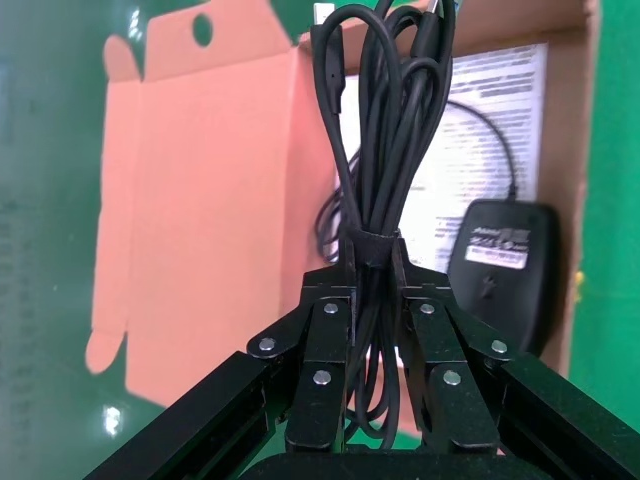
**Question:** Find the mouse. Give the pixel, then the depth in inches.
**Answer:** 504,262, 8.6 inches

**Question:** What depth would a depth sensor at the camera report for the spot at 633,314?
**Answer:** Around 8.0 inches.

